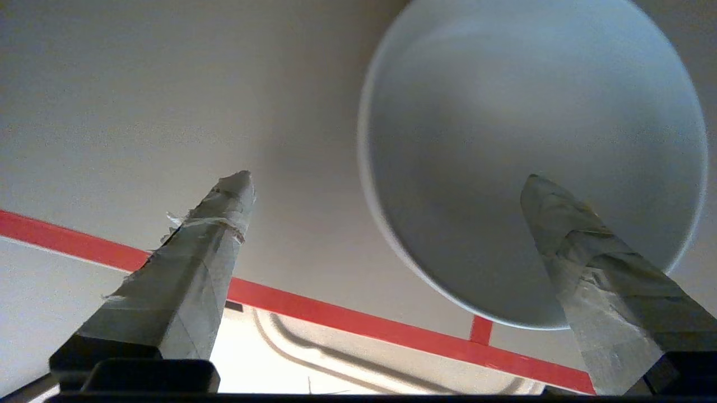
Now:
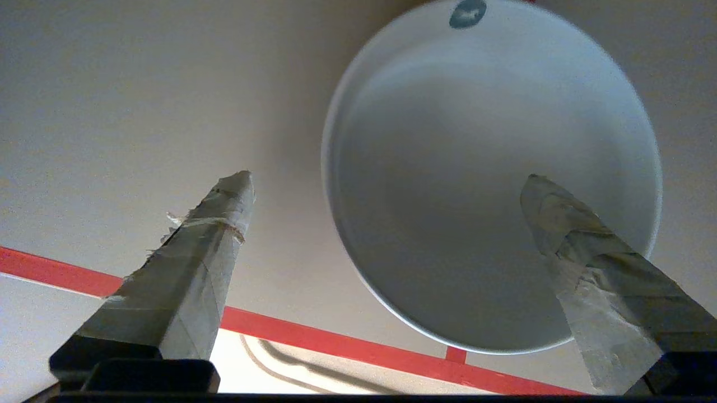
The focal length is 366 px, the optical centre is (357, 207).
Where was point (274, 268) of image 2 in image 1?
[293, 242]
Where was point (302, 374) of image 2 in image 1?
[316, 357]
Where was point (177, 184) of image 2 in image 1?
[192, 154]
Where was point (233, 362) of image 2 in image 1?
[245, 345]
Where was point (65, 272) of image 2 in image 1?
[79, 243]
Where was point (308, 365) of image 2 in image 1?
[322, 348]
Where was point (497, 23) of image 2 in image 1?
out of view
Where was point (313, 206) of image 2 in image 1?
[333, 179]
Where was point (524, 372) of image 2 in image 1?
[549, 355]
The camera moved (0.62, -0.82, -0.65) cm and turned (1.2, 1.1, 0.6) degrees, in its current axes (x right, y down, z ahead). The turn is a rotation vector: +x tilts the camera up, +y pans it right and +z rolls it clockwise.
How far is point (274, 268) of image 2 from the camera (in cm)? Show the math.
In image 1: (293, 242)
Lens distortion: small
With the camera's turn undone = (293, 242) rotated by (-1.2, -1.1, -0.6) degrees = (286, 251)
Parallax in y = 251 - 268 = -17 px
Pixels from centre = 251 - 207 = 44 px
Depth = (focal length × move down - pixels from centre × move ahead) / parallax = (366 × (-0.82) - 44 × (-0.65)) / (-17) = (-300.12 - (-28.6)) / (-17) = -271.52 / (-17) = 16.0 cm
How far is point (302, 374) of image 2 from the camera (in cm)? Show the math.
In image 1: (316, 357)
Lens distortion: small
With the camera's turn undone = (316, 357) rotated by (-1.2, -1.1, -0.6) degrees = (310, 367)
Parallax in x = 310 - 302 = 8 px, too small to triangulate
Estimated depth ≈ 25.3 cm
